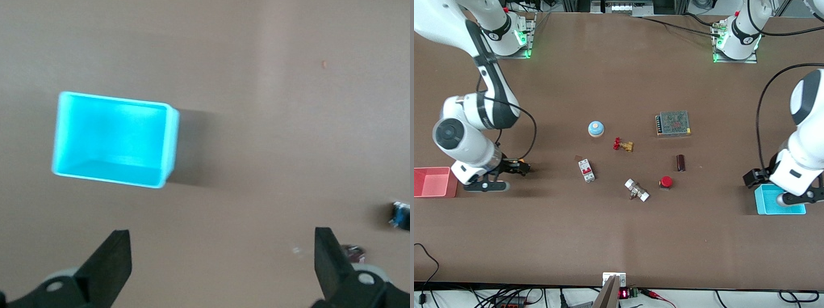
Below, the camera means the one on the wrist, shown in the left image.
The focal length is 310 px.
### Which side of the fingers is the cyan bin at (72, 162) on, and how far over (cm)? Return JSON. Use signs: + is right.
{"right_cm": -22.8}

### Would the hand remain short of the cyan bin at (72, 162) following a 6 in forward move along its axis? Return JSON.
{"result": true}

